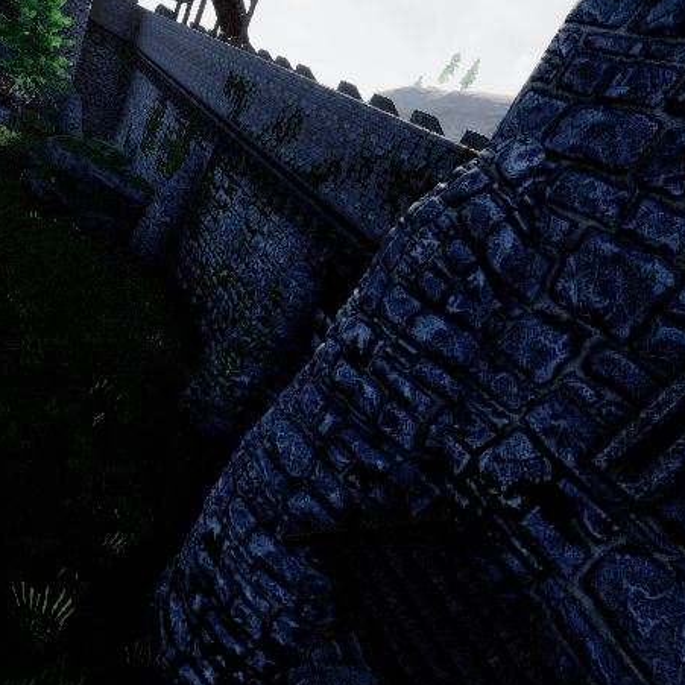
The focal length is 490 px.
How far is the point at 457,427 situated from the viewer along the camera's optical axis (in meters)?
6.12

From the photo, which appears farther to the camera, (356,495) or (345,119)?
(345,119)

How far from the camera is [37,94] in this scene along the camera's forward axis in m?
36.9

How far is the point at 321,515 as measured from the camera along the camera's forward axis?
679 cm

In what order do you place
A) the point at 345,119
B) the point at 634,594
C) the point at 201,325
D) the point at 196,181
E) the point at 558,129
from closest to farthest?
the point at 634,594 < the point at 558,129 < the point at 345,119 < the point at 201,325 < the point at 196,181

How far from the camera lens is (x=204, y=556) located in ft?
25.7

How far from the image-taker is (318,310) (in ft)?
46.8

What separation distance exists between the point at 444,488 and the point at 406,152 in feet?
28.2

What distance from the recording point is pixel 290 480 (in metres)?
7.26

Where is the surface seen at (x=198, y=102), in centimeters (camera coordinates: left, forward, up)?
(734, 2512, 1178)

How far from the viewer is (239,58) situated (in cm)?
2151

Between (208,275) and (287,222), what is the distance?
5.90 metres

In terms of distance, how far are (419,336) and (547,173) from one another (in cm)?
226

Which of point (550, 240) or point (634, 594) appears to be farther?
point (550, 240)

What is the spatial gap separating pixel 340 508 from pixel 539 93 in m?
5.73

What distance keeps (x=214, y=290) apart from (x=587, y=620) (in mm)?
17930

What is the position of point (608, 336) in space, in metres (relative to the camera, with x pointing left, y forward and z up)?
(-2.55, 5.13, 0.01)

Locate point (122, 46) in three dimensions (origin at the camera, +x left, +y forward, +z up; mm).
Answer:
(17919, 40315, 23504)

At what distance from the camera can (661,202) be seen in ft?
16.8

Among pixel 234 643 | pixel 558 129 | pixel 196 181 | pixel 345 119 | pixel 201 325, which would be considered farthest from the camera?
pixel 196 181

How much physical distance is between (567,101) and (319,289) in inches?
353

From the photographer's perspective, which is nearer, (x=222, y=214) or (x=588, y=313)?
(x=588, y=313)

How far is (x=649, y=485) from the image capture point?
14.5 feet
